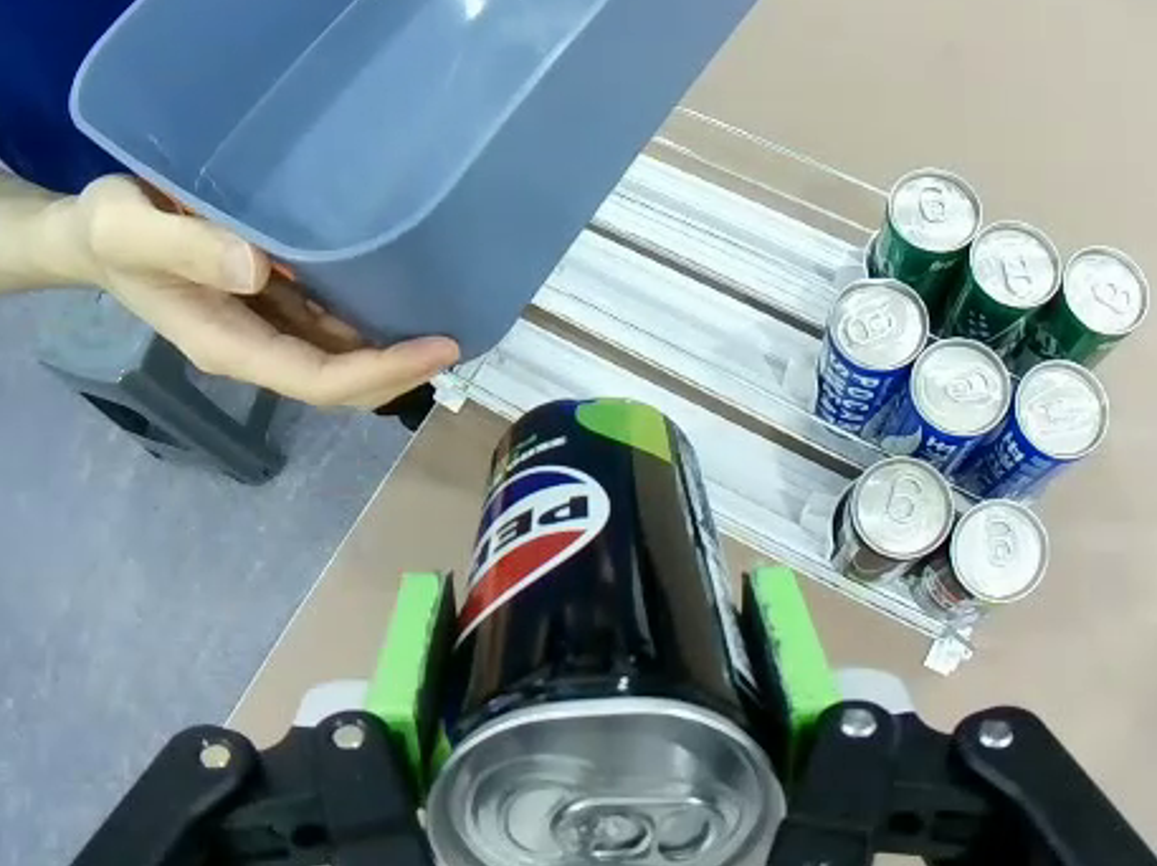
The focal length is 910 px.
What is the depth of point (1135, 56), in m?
0.651
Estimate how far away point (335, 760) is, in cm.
9.6
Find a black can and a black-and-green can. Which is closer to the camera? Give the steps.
Black can: at (608, 773), depth ≈ 10.4 cm
Black-and-green can: at (935, 211), depth ≈ 46.9 cm
Comparison: 10.4 < 46.9
Closer: black can
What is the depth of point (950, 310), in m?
0.500
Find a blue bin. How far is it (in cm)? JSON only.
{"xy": [401, 72], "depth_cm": 42.4}
